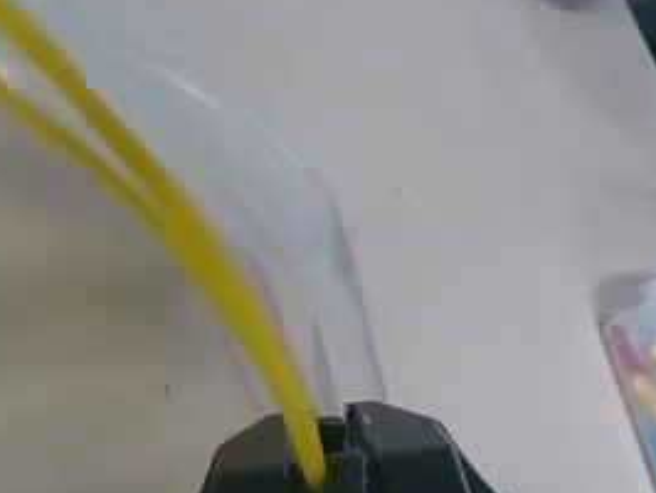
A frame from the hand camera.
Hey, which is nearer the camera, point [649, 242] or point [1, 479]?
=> point [1, 479]
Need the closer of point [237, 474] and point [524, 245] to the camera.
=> point [237, 474]
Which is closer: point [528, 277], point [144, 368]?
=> point [144, 368]
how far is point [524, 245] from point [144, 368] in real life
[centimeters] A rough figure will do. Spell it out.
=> eighteen centimetres
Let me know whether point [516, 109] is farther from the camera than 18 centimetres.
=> yes
